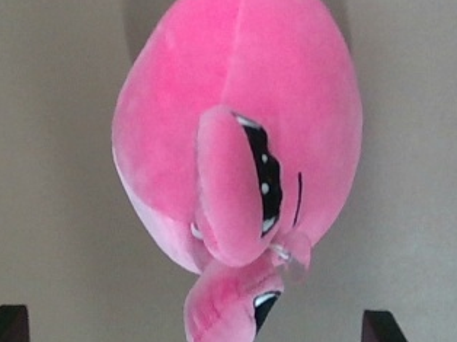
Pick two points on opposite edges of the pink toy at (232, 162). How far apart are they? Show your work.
Actual size: about 13.7 cm
Edge pixels: (118, 98), (333, 220)
Apparent size = sqrt((333 - 118)^2 + (220 - 98)^2) = 247 px
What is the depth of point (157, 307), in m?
0.474
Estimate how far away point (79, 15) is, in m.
0.400
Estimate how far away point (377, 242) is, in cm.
40.7
